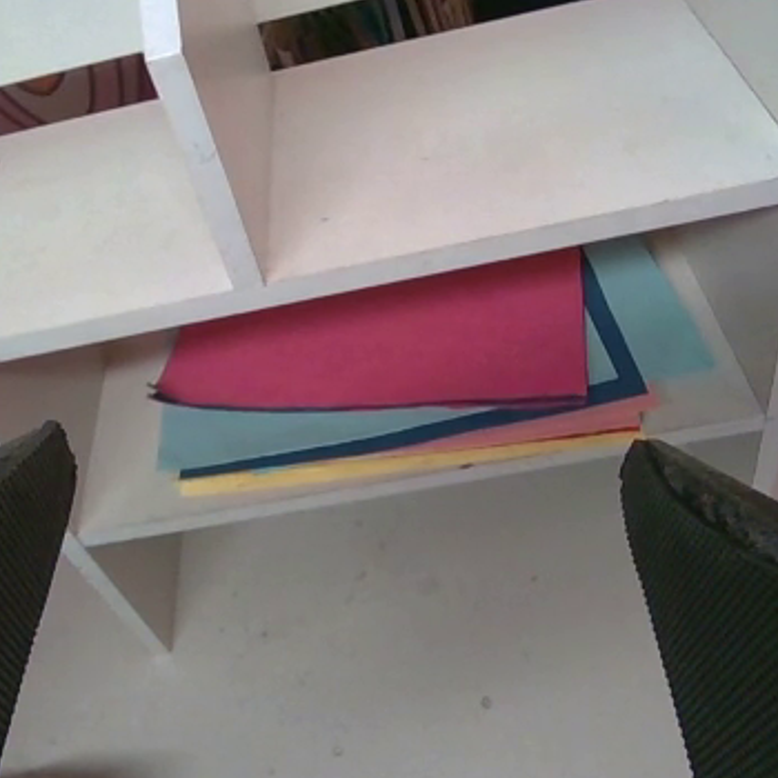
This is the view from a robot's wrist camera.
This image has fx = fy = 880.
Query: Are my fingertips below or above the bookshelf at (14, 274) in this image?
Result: Below.
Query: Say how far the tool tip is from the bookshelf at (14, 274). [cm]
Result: Roughly 23.5 cm.
